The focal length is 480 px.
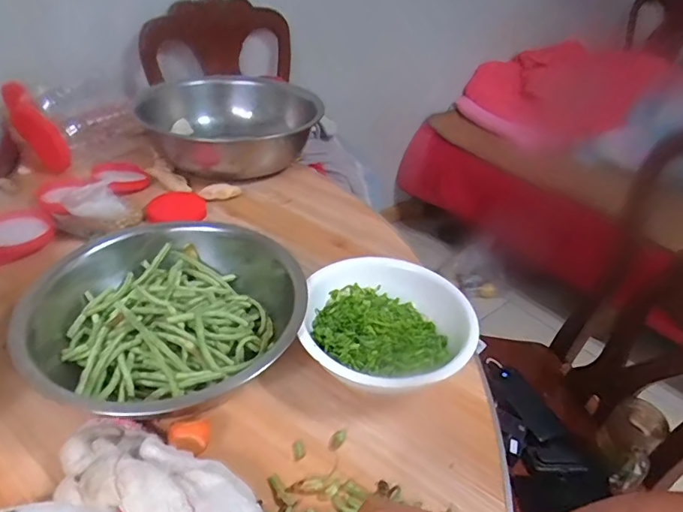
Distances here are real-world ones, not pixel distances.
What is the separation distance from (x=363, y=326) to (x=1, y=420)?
0.356 metres

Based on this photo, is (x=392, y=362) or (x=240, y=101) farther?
(x=240, y=101)

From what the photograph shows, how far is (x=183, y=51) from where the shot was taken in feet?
3.938

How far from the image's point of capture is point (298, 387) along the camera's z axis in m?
0.506

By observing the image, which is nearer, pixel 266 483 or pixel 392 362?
pixel 266 483

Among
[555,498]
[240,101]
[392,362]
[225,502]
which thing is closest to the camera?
[225,502]

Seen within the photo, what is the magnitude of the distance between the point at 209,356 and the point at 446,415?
0.247 meters

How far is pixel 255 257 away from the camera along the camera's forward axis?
0.585 meters

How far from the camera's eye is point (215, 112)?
0.940 meters

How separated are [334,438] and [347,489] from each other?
0.164 feet

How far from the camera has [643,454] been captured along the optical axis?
2.340 feet

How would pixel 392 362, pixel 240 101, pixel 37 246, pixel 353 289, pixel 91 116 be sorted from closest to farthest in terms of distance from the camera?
pixel 392 362, pixel 353 289, pixel 37 246, pixel 91 116, pixel 240 101

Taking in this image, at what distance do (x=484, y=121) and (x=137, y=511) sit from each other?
1.798m

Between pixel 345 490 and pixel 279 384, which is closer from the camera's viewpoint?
pixel 345 490

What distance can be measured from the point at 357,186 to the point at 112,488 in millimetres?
956

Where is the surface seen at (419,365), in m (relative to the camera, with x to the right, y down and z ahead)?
(0.077, 0.109, 0.474)

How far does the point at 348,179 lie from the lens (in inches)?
47.19

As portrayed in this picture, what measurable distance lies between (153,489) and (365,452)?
0.188m

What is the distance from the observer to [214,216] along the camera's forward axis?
0.765 meters

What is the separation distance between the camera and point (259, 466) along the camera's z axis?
1.437 ft

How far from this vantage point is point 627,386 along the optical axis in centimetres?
80.7

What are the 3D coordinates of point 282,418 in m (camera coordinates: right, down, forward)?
(-0.059, 0.161, 0.477)

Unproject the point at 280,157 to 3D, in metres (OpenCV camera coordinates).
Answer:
(-0.113, -0.182, 0.885)
